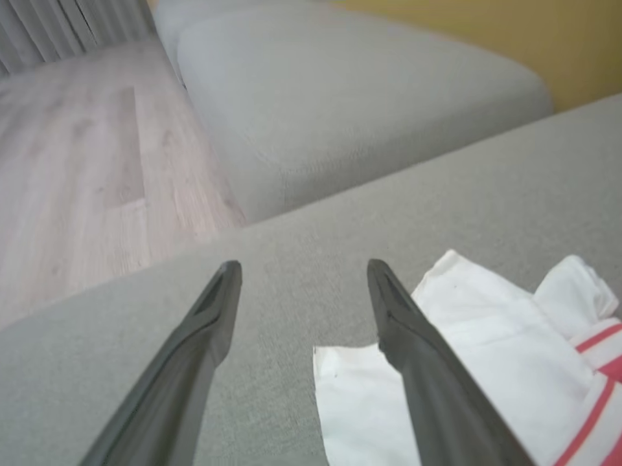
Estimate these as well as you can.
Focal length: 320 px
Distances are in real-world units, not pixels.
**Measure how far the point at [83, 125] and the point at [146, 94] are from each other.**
Best guess: 0.37 m.

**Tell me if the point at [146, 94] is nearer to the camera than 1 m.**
No

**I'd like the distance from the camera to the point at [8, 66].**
It's about 2.53 m away.

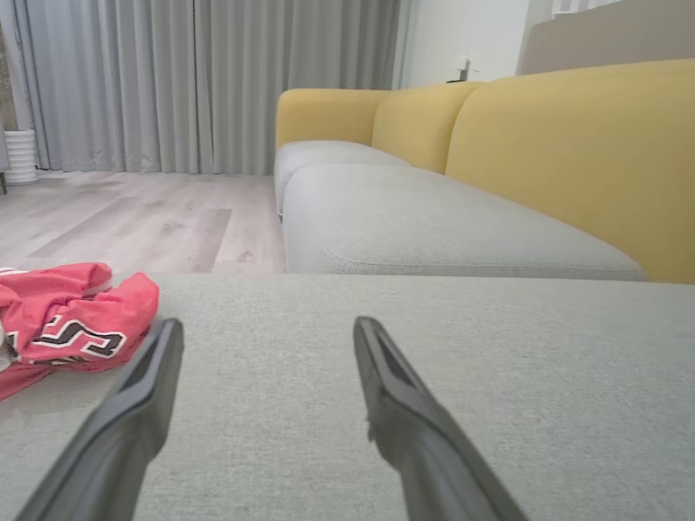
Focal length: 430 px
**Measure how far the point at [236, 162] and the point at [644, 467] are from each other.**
Best guess: 3.79 m.

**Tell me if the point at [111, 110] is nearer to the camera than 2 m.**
No

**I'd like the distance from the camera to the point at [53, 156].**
It's about 3.39 m away.

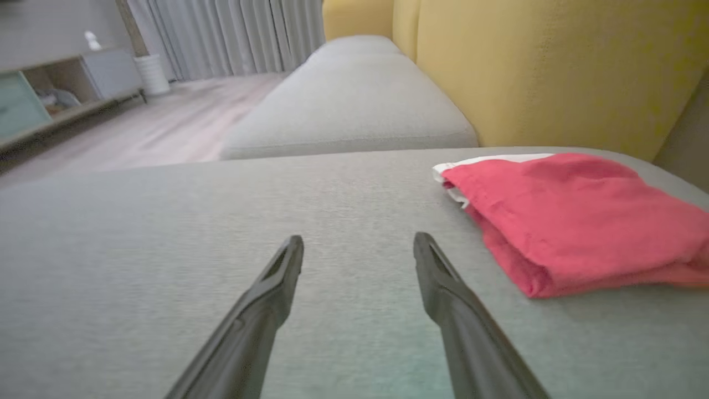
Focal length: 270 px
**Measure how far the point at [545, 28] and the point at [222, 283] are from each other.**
Best guess: 0.55 m.

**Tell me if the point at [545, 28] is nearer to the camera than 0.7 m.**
Yes

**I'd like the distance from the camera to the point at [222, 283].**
It's about 0.20 m away.

